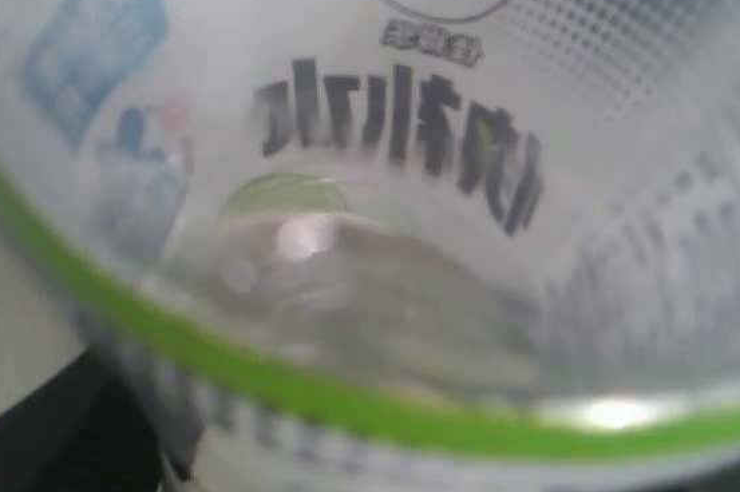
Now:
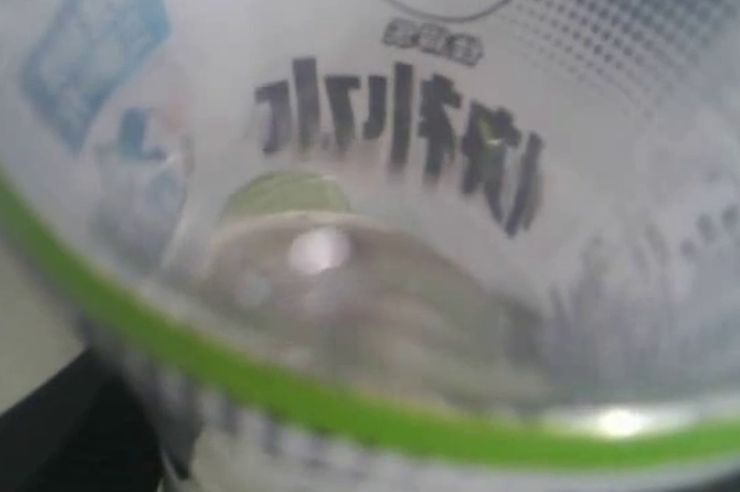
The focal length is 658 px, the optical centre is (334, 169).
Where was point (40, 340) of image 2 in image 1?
[47, 349]
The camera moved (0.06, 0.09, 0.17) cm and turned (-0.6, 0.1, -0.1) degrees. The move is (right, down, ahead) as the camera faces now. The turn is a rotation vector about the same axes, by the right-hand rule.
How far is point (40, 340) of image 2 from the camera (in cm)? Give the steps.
In image 1: (47, 349)
Lens distortion: small
Without the rotation = (47, 349) rotated by (0.6, -0.1, 0.1) degrees = (46, 341)
Disparity in x = 46 - 40 = 6 px, too small to triangulate
Depth by eye ~ 15.7 cm
